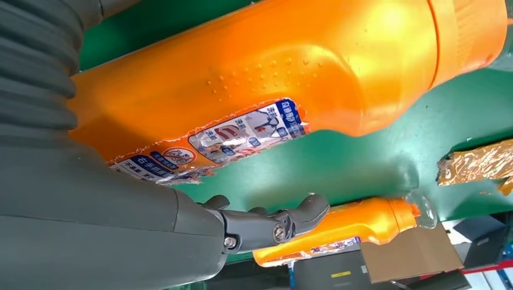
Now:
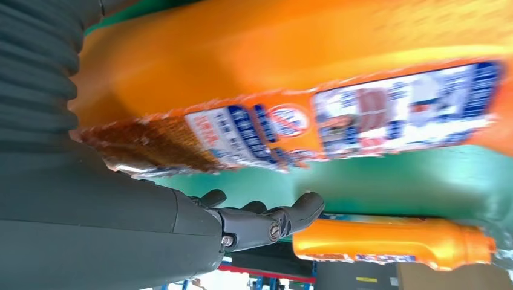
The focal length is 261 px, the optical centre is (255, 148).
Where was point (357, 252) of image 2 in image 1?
[311, 247]
